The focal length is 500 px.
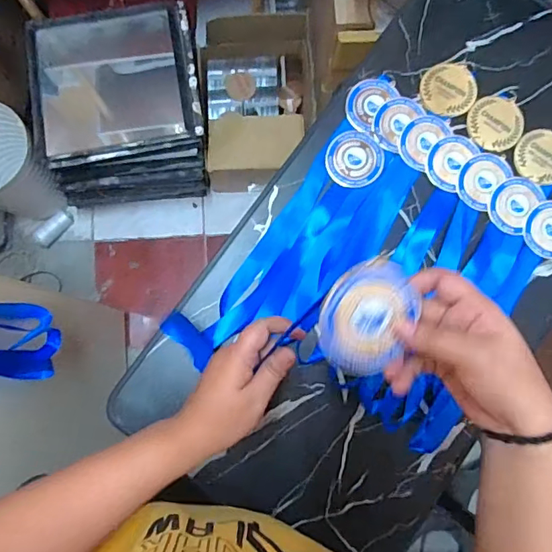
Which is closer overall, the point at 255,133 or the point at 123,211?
the point at 255,133

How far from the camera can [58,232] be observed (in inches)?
53.37

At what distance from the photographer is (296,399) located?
2.048 ft

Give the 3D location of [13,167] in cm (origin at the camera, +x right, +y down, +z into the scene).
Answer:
(-61.5, -25.5, 117.6)

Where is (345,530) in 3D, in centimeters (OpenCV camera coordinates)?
(8.3, 30.6, 60.6)

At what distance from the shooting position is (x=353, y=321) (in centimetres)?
34.5

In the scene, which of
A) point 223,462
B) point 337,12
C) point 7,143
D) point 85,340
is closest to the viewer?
point 223,462

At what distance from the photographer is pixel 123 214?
1.389 m

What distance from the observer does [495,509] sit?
1.156ft

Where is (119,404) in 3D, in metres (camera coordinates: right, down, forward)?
(-0.193, 0.158, 0.617)

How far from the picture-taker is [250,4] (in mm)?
1155

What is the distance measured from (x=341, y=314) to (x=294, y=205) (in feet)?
1.089

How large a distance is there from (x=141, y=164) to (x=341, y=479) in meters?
0.840

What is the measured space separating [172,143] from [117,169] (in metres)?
0.164

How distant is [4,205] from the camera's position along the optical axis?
1276 mm

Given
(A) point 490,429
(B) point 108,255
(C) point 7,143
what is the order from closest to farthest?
(A) point 490,429, (C) point 7,143, (B) point 108,255

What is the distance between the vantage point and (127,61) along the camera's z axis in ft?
4.421

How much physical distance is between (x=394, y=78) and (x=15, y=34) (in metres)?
0.952

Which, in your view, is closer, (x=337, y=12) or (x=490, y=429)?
(x=490, y=429)

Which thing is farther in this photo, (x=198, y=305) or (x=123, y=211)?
(x=123, y=211)

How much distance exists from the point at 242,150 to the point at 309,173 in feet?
2.080

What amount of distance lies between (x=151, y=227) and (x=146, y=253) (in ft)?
0.252

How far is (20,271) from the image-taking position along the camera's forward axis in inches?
52.76
